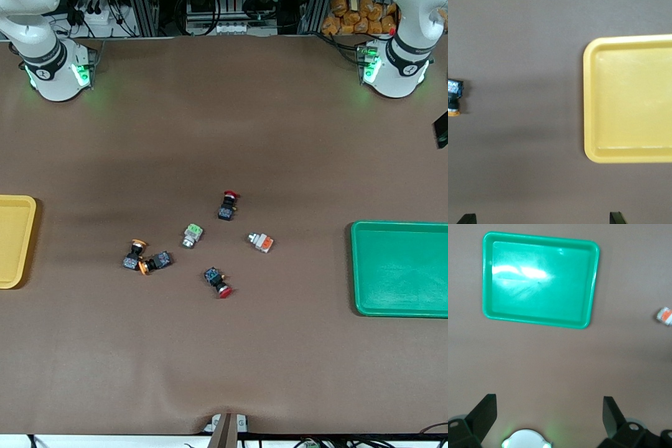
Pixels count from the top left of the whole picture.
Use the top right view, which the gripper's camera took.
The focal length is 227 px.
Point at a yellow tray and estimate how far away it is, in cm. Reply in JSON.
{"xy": [665, 98], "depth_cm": 47.7}
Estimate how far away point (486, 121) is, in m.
0.525
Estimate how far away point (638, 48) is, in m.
0.444
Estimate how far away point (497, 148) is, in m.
0.547
